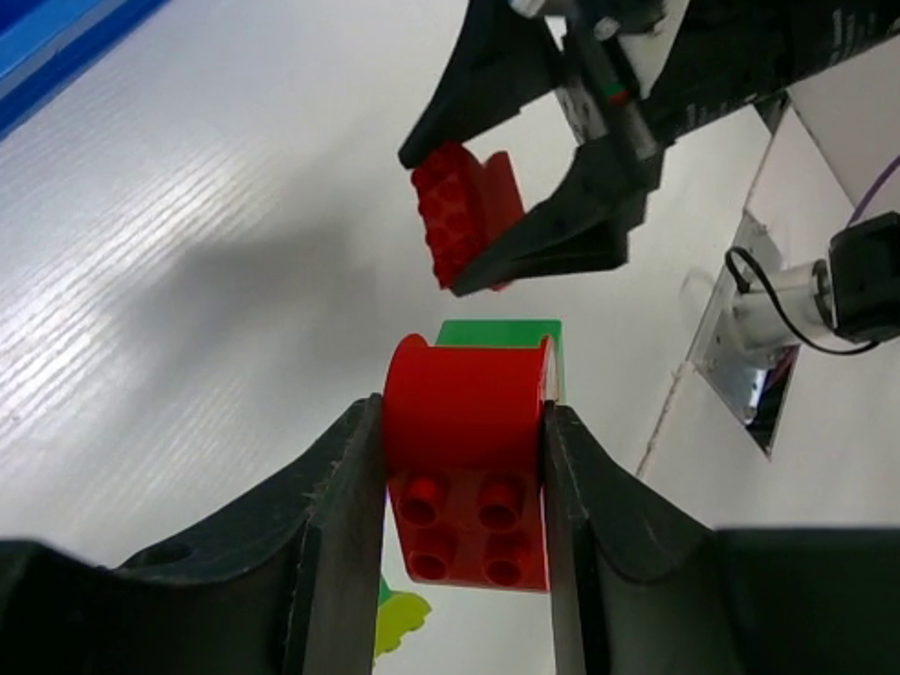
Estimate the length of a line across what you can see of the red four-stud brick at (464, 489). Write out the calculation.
Real span ~ 5.2 cm
Edges: (464, 585), (466, 347)
Span in pixels = sqrt((466 - 464)**2 + (585 - 347)**2) = 238 px
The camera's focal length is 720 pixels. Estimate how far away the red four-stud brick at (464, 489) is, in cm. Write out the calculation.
Depth = focal length * real span / span in pixels = 720 * 5.2 / 238 = 15.7 cm
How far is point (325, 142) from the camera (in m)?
0.408
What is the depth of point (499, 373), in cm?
14.4
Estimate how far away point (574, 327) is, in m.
0.508
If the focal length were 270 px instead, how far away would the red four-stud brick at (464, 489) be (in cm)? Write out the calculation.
Depth = focal length * real span / span in pixels = 270 * 5.2 / 238 = 5.9 cm
